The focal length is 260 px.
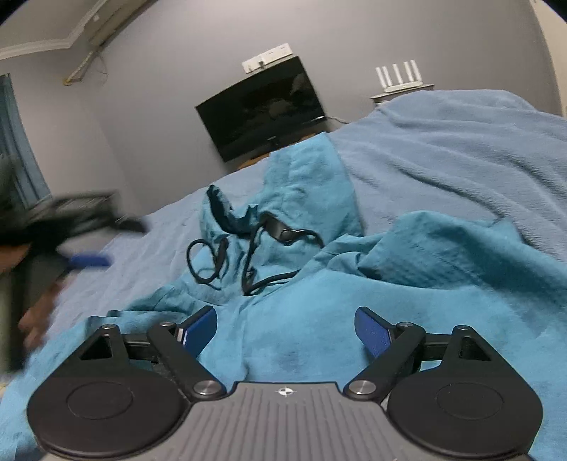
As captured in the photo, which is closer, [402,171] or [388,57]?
[402,171]

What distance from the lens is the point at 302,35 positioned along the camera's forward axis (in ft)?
5.005

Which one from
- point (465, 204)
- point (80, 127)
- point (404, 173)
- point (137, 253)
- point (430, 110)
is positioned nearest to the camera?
point (465, 204)

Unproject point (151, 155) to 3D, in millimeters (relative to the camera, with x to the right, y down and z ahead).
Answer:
(-1353, -912, 2200)

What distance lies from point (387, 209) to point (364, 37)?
1932 mm

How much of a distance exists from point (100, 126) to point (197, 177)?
1.368 m

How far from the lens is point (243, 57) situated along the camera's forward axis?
1.668m

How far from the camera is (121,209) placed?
2.236 m

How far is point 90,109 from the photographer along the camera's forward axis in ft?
6.240

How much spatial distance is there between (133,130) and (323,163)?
2.514 metres

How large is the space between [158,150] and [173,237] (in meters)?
1.931

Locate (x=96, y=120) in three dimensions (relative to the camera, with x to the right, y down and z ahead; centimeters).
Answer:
(-206.6, -136.5, 198.4)

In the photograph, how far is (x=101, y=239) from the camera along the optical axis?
6.414ft

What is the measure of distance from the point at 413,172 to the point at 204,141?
6.906 ft

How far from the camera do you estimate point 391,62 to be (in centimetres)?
152.6

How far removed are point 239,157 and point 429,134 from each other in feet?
6.040

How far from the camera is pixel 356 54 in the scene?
1.549 meters

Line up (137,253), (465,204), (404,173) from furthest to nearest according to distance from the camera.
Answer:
(137,253) > (404,173) > (465,204)

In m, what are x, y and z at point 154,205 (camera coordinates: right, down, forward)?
(-1.432, -0.462, 2.490)

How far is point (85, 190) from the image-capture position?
6.092 ft

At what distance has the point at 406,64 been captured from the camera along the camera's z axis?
1.509 meters

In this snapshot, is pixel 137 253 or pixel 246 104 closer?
pixel 137 253
